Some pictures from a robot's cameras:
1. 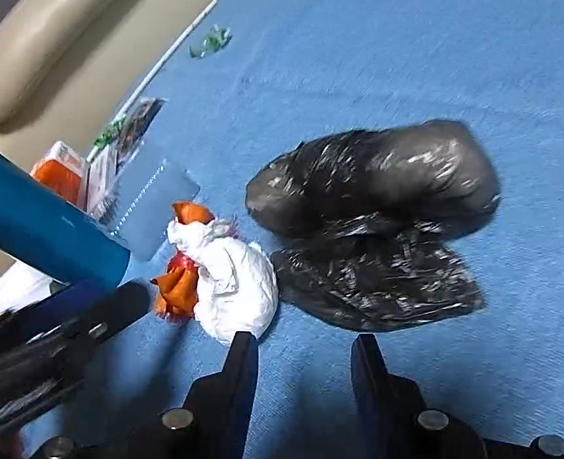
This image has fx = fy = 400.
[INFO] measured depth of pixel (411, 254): 0.166 m
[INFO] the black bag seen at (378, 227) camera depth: 0.168 m
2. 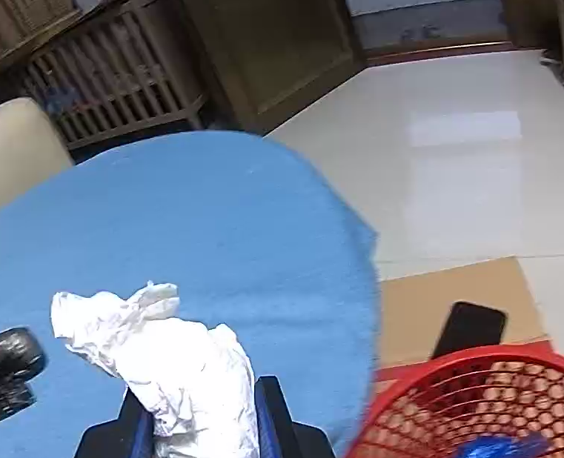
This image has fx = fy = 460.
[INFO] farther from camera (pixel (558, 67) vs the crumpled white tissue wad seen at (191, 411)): pixel (558, 67)
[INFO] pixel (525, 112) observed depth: 1.643 m
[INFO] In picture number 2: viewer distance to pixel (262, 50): 2.022 m
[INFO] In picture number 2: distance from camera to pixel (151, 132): 2.363 m
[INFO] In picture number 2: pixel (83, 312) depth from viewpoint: 0.095 m
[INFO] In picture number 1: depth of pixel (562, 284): 0.135 m
